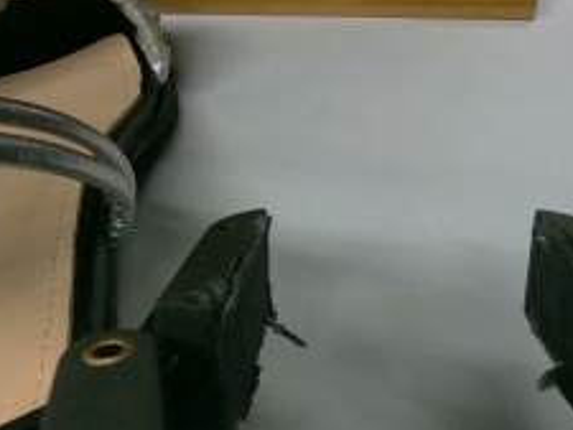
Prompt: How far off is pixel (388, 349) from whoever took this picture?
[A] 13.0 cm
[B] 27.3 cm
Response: A

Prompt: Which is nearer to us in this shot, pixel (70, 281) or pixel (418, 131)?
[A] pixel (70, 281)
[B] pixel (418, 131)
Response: A

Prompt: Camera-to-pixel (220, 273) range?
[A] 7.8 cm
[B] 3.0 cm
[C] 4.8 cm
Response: A

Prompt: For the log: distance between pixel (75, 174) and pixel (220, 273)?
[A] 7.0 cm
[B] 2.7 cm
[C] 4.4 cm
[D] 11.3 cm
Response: C

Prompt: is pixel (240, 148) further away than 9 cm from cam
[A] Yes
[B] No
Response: A

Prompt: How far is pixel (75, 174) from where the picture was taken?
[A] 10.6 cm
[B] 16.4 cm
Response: A

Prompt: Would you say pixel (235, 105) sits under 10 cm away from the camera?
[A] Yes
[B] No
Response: B

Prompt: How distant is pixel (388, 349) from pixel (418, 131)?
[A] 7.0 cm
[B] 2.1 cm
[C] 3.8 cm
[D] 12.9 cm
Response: A

